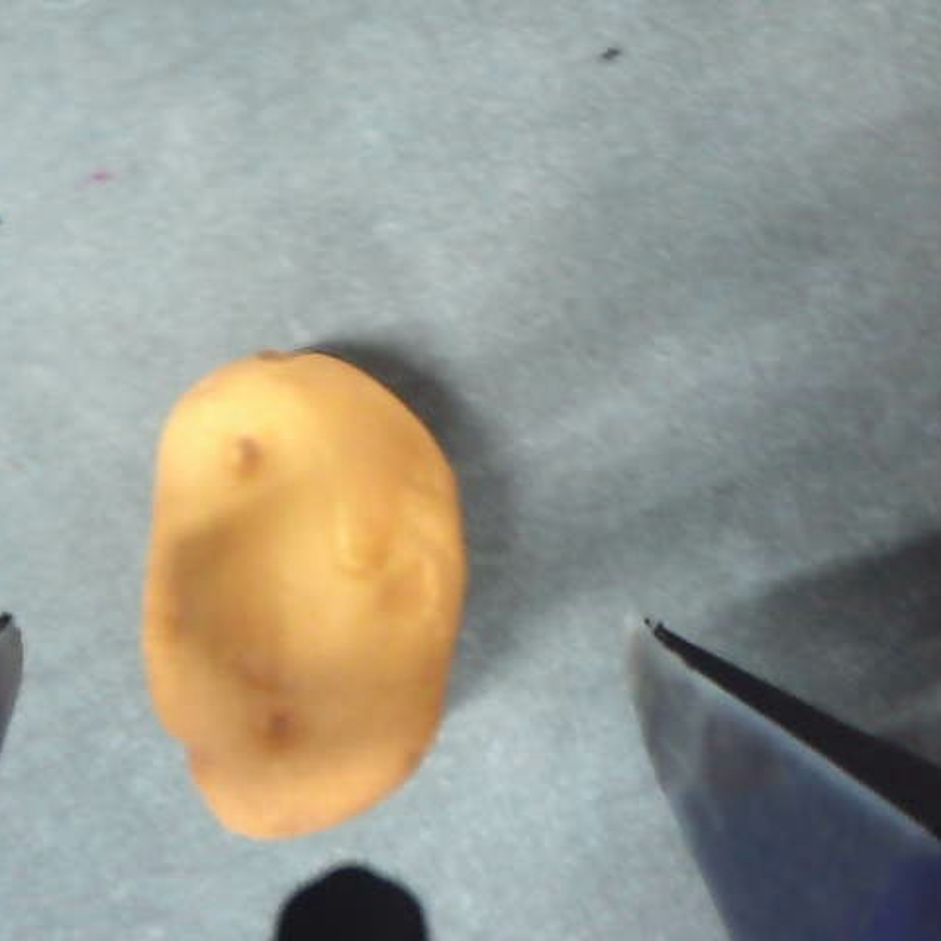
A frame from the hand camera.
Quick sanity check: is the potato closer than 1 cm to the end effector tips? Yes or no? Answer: no
